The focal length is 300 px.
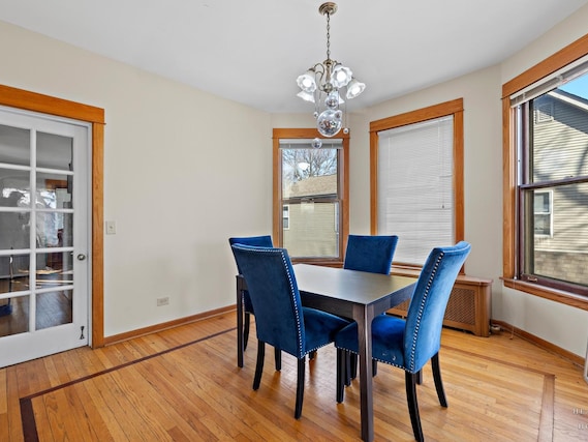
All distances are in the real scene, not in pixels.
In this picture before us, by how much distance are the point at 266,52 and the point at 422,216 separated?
2562 millimetres

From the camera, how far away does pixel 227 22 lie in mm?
2327

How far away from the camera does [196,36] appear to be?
8.23 feet

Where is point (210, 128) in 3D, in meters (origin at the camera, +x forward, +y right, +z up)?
(3.63, -1.03, 1.13)

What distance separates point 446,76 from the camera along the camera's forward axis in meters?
3.30

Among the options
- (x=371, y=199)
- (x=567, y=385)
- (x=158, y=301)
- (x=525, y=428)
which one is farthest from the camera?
(x=371, y=199)

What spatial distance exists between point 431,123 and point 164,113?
3079mm

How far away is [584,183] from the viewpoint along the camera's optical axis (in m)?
2.46

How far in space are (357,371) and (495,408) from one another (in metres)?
0.87

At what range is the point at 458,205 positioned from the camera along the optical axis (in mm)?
3380

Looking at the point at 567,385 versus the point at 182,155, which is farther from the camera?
the point at 182,155

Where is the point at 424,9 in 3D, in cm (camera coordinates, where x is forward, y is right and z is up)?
(223, 96, 157)

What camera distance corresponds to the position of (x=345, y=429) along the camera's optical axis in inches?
66.5

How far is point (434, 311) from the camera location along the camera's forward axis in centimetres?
166

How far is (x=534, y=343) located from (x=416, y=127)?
256 centimetres

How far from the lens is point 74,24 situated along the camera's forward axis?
2320 millimetres

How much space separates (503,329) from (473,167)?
5.65 ft

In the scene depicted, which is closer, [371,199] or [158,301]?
[158,301]

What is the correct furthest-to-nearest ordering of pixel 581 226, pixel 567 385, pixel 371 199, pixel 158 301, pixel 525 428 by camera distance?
pixel 371 199, pixel 158 301, pixel 581 226, pixel 567 385, pixel 525 428

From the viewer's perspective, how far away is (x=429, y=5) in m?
2.19

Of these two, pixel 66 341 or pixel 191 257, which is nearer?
pixel 66 341

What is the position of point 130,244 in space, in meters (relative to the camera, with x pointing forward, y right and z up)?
(2.97, -1.64, -0.24)

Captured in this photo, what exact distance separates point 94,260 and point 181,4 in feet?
7.40
